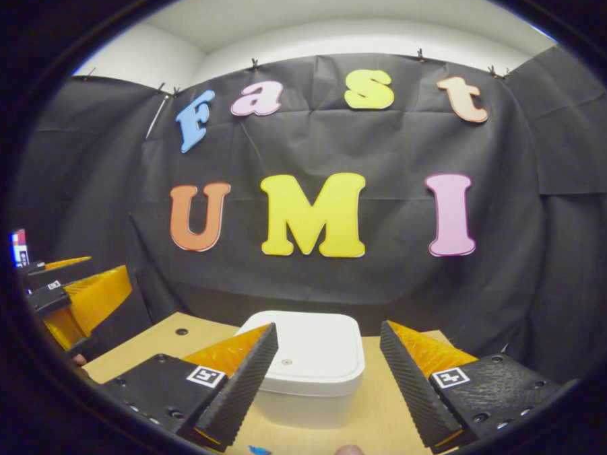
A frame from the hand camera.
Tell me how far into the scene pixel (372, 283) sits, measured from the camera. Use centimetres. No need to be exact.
approx. 64 centimetres
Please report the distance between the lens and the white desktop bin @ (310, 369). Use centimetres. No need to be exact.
approx. 23 centimetres
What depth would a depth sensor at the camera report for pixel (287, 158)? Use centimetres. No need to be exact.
approx. 72 centimetres
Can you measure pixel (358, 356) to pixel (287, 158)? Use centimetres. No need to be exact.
approx. 69 centimetres
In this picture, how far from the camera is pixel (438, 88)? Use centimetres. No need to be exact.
approx. 54 centimetres
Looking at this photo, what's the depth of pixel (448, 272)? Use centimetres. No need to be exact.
approx. 58 centimetres
